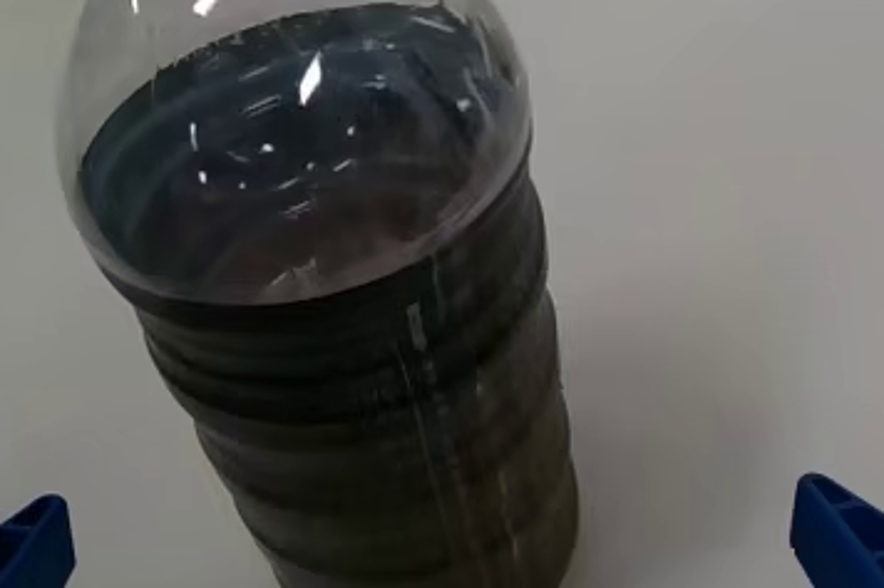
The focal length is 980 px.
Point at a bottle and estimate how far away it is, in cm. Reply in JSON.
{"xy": [326, 259], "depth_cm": 12.2}
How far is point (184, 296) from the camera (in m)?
0.126
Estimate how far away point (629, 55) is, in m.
0.351
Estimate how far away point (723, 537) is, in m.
0.215
